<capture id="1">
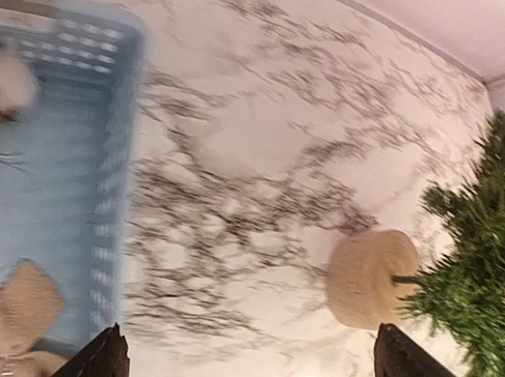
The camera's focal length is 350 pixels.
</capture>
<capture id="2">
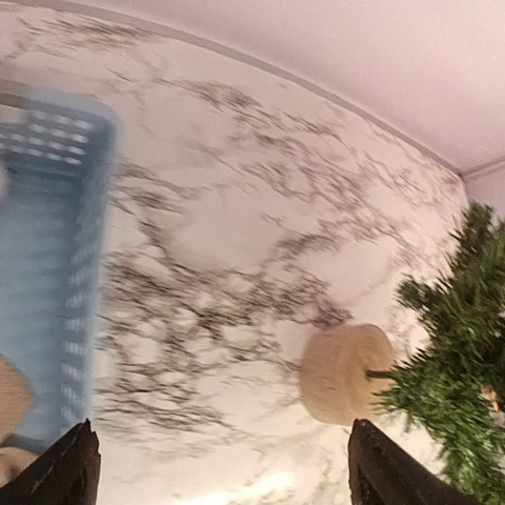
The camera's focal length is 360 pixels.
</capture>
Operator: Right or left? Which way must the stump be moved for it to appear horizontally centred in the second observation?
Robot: left
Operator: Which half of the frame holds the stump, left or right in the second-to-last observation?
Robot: right
